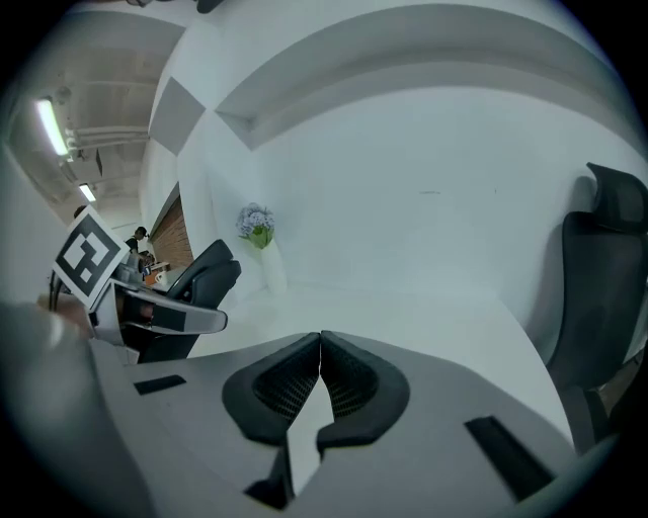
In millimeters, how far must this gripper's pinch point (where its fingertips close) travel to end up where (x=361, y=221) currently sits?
355

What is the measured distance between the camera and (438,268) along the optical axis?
34.2 cm

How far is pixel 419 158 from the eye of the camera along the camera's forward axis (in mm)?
292

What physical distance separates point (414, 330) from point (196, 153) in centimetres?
85.9

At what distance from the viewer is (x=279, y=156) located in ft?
1.520

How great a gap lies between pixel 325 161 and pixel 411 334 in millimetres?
491

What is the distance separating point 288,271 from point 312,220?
236 mm

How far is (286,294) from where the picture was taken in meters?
0.515

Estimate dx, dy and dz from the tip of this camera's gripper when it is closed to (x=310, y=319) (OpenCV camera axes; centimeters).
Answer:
(-2.7, 11.1, 27.2)

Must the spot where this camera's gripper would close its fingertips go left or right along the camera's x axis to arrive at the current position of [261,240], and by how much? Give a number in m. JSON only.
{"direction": "left", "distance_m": 0.184}

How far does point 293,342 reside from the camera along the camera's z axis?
0.088 m

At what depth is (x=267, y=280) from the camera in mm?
512

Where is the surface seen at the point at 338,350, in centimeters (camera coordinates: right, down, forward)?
(0.9, 5.6, 8.2)

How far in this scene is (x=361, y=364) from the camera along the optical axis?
0.214 feet

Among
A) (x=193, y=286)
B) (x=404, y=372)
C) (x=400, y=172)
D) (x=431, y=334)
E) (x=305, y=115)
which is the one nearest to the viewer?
(x=404, y=372)

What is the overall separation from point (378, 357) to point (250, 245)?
0.563m

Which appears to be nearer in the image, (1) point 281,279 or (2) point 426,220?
(2) point 426,220

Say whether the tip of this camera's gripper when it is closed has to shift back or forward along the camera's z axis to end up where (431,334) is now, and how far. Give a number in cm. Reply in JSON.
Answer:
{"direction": "forward", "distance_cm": 15.0}

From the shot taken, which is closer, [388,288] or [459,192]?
[459,192]

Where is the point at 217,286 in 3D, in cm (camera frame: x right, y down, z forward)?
(-12.7, 3.7, 16.0)

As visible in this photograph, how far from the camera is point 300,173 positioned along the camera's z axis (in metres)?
0.450

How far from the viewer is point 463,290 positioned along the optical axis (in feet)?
1.051

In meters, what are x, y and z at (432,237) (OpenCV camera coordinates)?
(0.273, -0.047, 0.332)

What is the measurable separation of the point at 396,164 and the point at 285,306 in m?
0.499

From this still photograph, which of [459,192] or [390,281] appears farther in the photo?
[390,281]

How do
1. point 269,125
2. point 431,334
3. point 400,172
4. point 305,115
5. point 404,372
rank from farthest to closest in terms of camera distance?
1. point 269,125
2. point 305,115
3. point 400,172
4. point 431,334
5. point 404,372

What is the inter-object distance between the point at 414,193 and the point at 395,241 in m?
0.130
